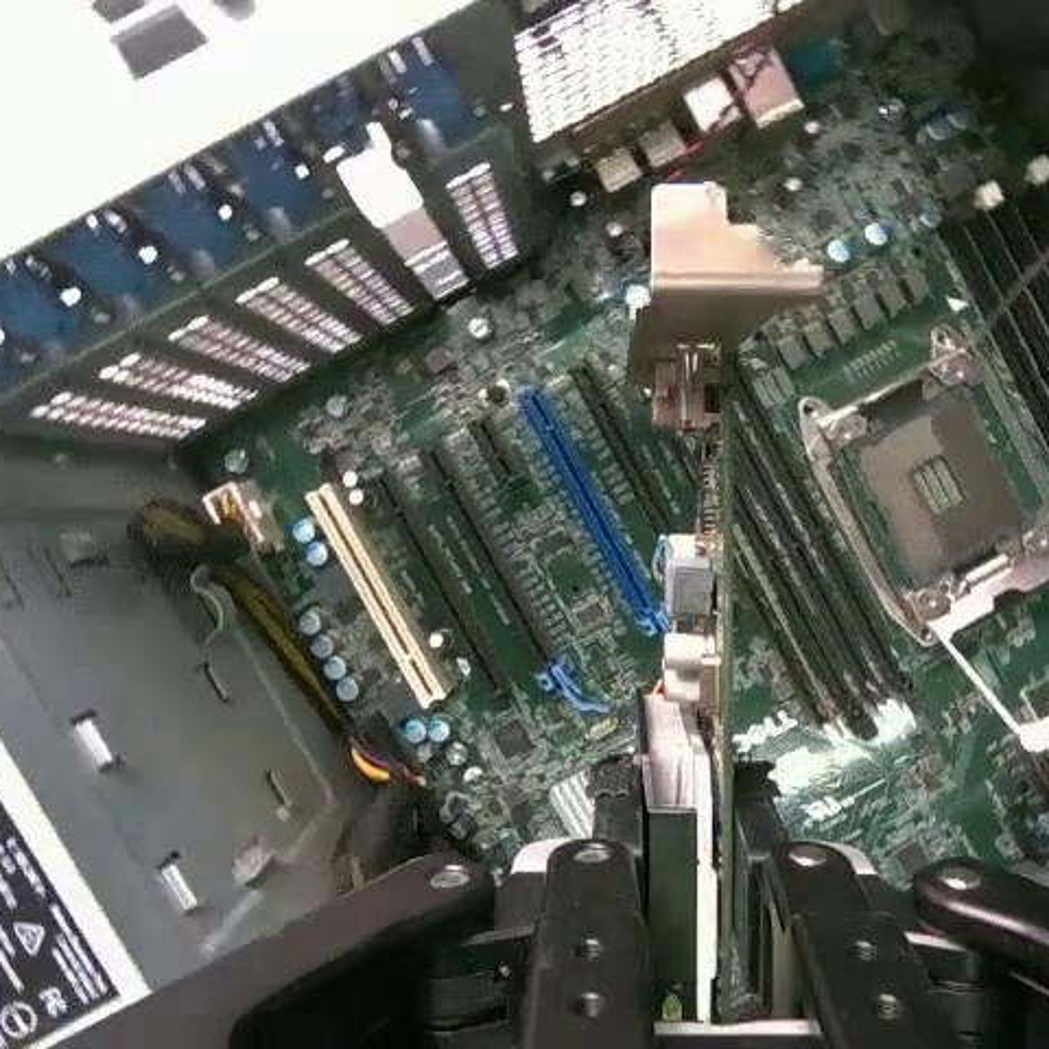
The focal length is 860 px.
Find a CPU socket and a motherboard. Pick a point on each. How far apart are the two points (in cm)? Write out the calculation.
CPU socket: pixel (943, 492), depth ≈ 31.8 cm
Motherboard: pixel (503, 591), depth ≈ 31.0 cm
Difference across the image ≈ 16.5 cm
Depth difference = 31.8 - 31.0 = 0.8 cm
Total distance = √(difference across the image² + depth difference²) = √(16.5² + 0.8²) = 16.5 cm
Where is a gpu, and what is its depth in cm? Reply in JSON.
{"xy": [687, 658], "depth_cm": 14.6}
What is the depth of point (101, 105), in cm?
15.9
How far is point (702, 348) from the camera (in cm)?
13.8
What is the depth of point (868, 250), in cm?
31.4
